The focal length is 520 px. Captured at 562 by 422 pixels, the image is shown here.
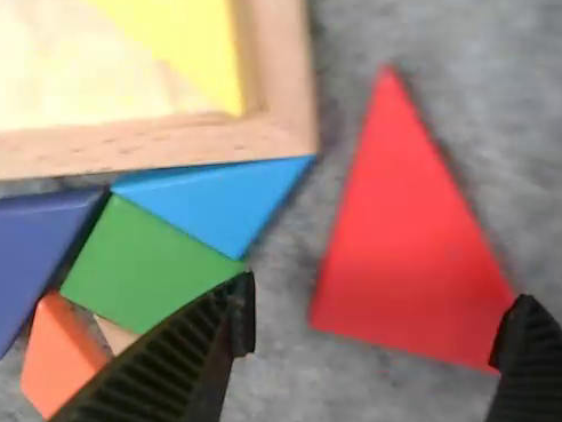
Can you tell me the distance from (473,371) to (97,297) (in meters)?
0.110

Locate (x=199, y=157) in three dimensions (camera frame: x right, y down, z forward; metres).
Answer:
(-0.018, -0.012, 0.114)

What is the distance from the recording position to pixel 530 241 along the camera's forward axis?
0.134 m

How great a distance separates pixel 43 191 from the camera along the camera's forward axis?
12.9 centimetres

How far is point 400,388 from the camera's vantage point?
0.531 feet

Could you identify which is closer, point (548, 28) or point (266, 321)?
point (548, 28)

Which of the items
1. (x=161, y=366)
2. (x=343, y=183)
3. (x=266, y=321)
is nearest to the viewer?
(x=161, y=366)

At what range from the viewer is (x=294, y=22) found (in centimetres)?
9.9

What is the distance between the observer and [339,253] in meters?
0.127

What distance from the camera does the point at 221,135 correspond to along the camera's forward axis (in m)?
0.111

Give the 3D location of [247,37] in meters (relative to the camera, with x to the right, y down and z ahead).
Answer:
(-0.007, -0.034, 0.102)

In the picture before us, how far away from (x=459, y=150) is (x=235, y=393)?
0.333 ft

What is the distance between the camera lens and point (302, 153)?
0.113 metres

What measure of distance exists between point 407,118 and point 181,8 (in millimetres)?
51

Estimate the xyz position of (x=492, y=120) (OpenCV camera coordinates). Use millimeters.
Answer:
(48, -20, 118)

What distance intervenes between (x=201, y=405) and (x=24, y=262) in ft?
0.215

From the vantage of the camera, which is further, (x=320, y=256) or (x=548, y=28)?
(x=320, y=256)

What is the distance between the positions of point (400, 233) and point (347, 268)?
1.6 centimetres

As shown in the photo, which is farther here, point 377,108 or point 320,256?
point 320,256

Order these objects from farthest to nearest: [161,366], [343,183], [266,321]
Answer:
1. [266,321]
2. [343,183]
3. [161,366]

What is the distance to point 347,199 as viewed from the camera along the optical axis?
0.393 ft

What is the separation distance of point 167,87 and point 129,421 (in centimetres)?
6.4

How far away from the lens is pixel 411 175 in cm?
11.6
